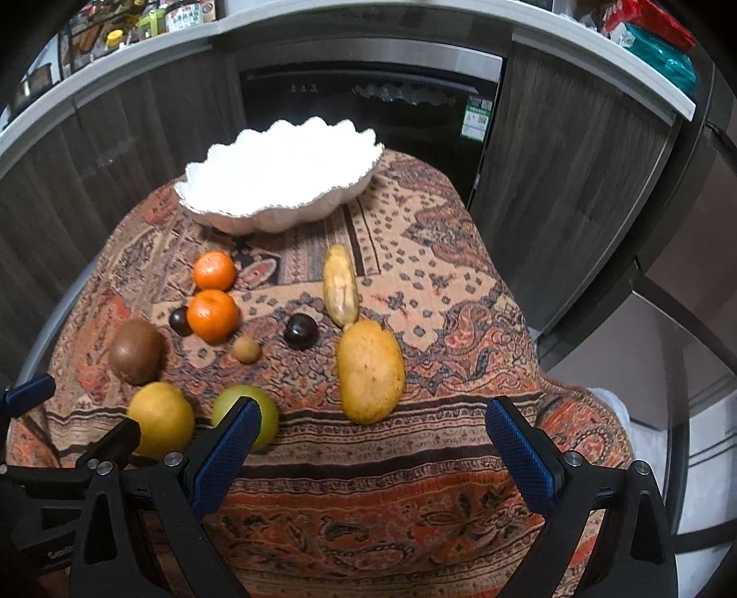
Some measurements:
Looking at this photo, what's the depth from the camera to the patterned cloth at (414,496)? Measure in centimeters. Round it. 17 cm.
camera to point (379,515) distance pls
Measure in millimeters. 159 mm.
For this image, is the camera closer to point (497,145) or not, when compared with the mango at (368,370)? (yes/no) No.
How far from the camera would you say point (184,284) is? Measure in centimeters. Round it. 27 cm.
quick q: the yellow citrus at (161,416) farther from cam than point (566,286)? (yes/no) No.
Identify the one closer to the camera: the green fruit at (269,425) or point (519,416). Point (519,416).
